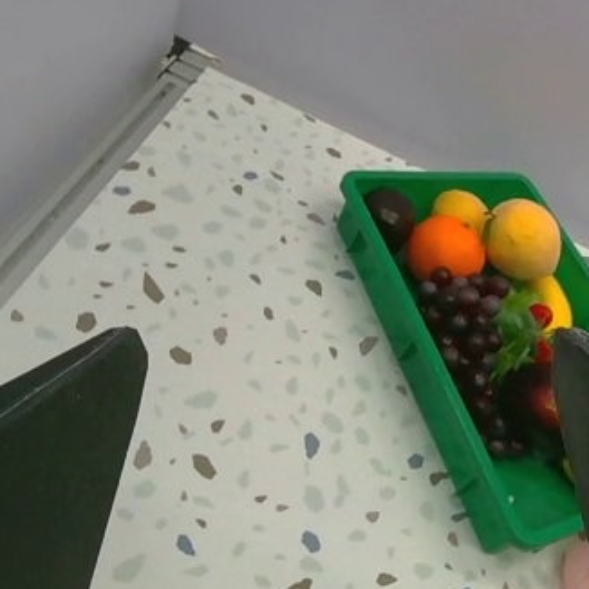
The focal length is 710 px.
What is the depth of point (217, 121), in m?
0.757
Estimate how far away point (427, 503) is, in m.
0.548
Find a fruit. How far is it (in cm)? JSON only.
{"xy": [441, 246], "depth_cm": 65.9}
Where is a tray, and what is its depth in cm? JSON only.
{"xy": [427, 392], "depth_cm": 58.7}
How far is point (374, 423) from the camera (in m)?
0.578
